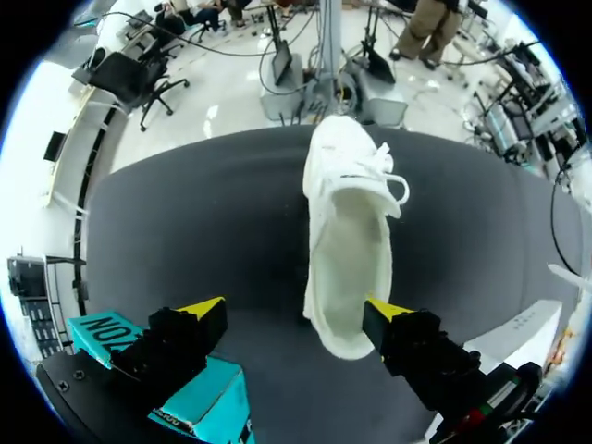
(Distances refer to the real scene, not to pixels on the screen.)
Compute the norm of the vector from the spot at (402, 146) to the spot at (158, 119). 207.5 cm.
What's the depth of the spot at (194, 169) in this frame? 30.5 cm.
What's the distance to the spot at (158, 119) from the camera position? 134.0 cm.
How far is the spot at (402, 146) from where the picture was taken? 26.7 cm.
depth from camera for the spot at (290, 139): 29.0 cm.
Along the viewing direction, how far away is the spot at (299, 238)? 26.7 cm.
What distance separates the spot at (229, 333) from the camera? 26.0 cm.
